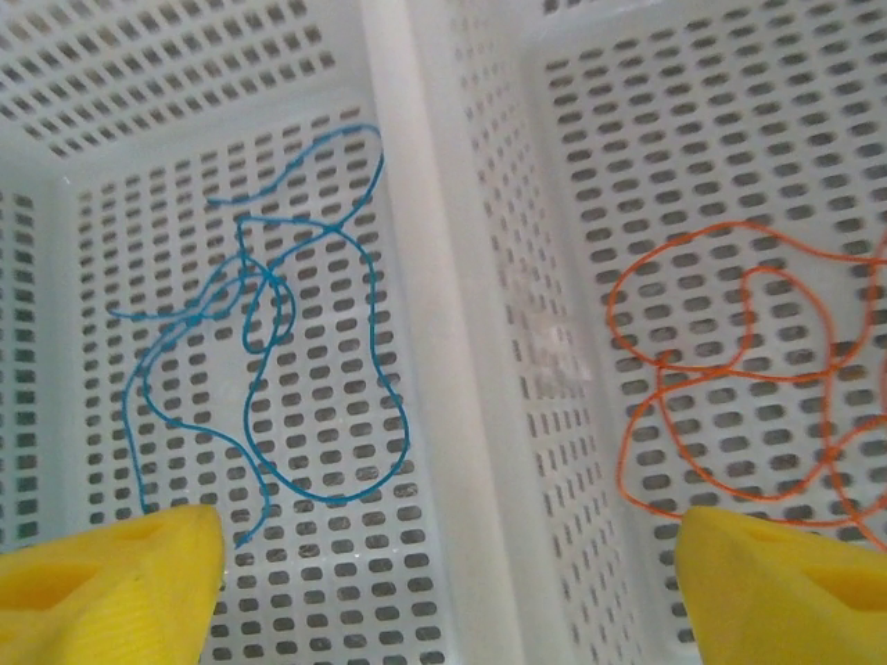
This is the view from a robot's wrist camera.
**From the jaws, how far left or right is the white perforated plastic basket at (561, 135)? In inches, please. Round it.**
Right by 2 inches.

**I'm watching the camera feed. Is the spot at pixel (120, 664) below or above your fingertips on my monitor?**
Below.

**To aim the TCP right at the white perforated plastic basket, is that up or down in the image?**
Up.

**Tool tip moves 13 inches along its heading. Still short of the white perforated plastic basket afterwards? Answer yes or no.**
No.

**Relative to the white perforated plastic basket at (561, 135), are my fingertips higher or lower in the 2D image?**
Lower.

